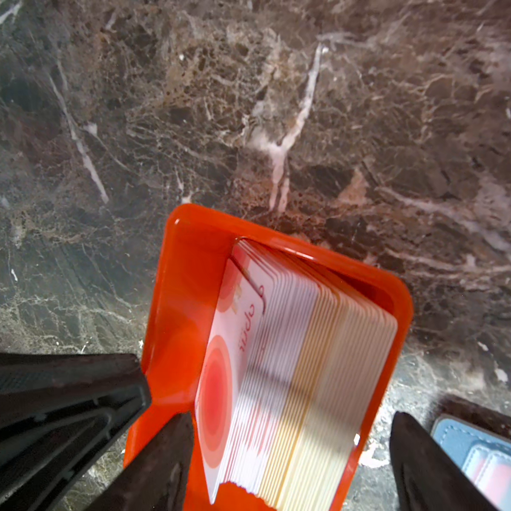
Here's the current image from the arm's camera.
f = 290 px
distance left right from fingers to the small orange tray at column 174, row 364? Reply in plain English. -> From here, 53 mm to the left.
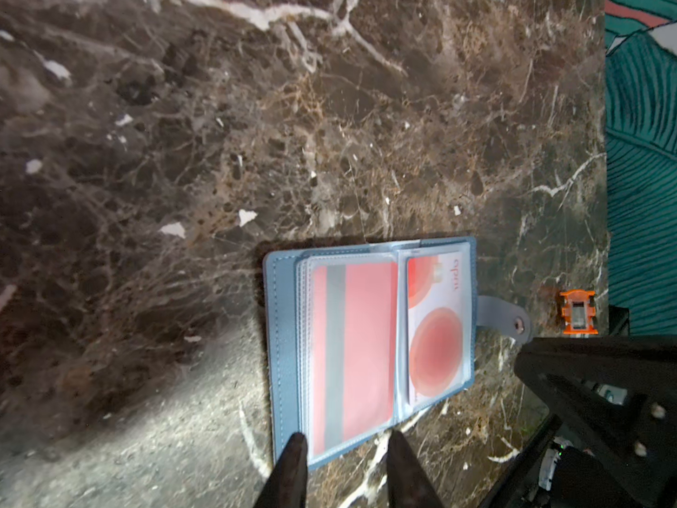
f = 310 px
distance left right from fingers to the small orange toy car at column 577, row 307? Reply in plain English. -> From here, 242 mm to the right.
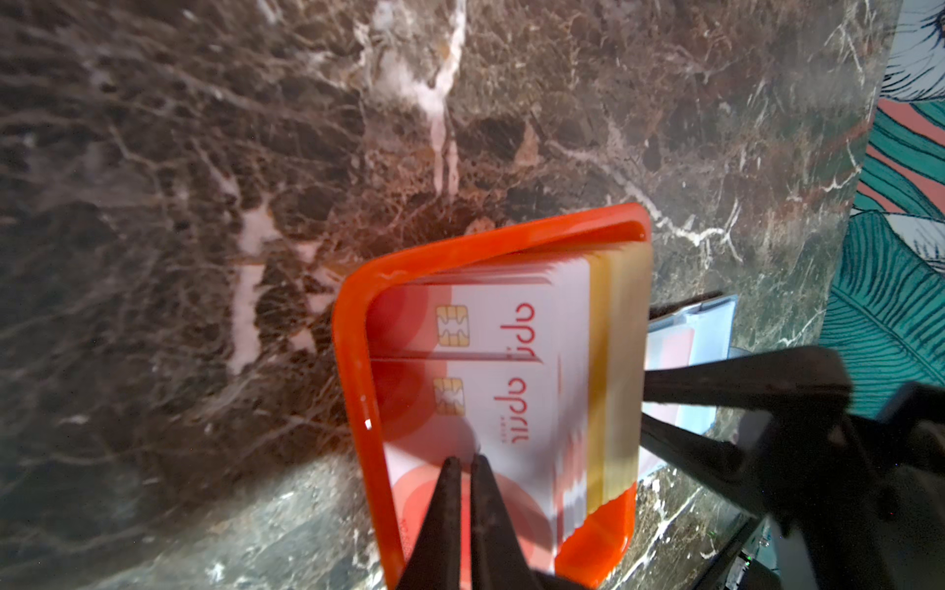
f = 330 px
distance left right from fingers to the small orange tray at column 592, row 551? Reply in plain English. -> From here, 52 mm to the right.
